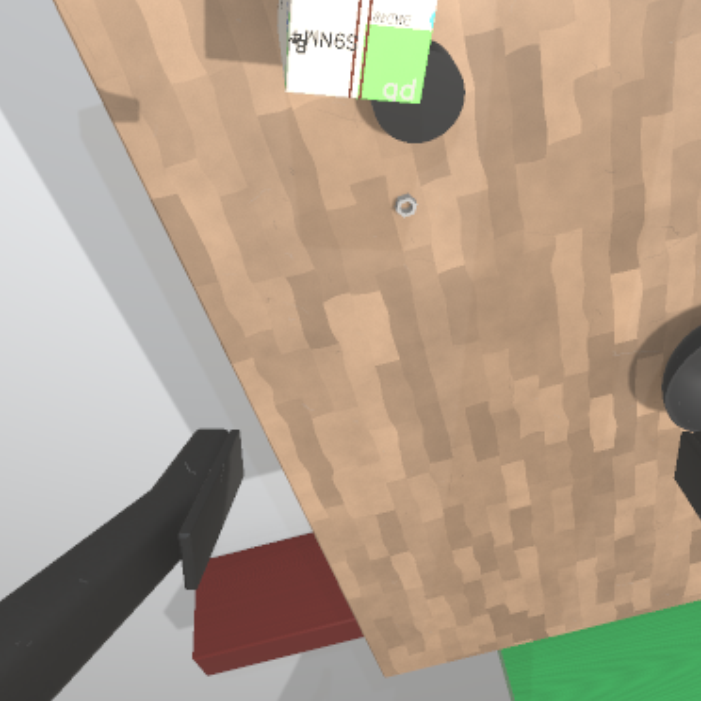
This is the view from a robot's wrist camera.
[INFO] the nut seen at (x=402, y=200) depth (from camera) (cm): 50.8
[INFO] the box seen at (x=355, y=6) depth (from camera) (cm): 34.1
[INFO] pixel (x=415, y=134) depth (from camera) (cm): 46.4
[INFO] the cap seen at (x=434, y=102) depth (from camera) (cm): 45.2
[INFO] pixel (x=575, y=132) depth (from camera) (cm): 49.7
[INFO] pixel (x=381, y=163) depth (from camera) (cm): 49.7
